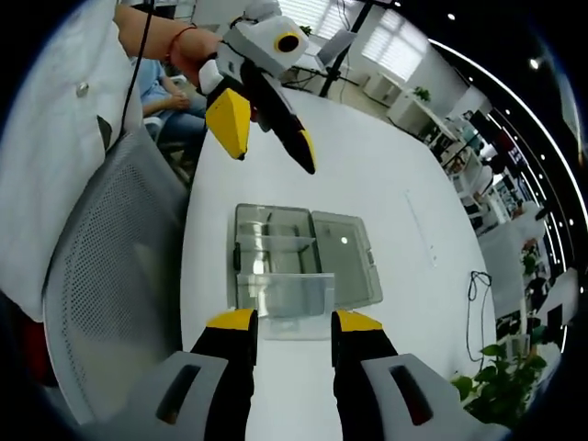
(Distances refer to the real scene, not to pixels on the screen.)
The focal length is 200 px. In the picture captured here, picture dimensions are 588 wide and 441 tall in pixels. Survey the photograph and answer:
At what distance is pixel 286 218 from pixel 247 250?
0.080 meters

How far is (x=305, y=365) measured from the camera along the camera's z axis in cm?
22.9

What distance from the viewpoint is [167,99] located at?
0.618 m

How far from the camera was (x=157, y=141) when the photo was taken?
0.692 meters

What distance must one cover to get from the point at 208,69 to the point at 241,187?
9.82 inches

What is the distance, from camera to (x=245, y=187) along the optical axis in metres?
0.345

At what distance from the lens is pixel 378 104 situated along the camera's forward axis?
3.585 m

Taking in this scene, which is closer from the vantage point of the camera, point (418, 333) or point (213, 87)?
point (213, 87)

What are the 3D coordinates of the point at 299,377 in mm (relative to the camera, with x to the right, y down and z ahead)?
(6, 218, 217)

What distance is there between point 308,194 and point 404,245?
265 millimetres

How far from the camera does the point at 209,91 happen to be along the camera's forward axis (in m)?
0.106

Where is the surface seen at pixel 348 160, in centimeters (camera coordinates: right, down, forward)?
(14.9, -17.8, 50.1)

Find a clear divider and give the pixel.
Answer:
(292,296)

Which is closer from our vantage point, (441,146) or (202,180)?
(202,180)

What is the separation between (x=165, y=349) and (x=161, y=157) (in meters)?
0.271

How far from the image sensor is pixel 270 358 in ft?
0.725

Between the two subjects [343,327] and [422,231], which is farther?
[422,231]

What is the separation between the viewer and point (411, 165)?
0.666m
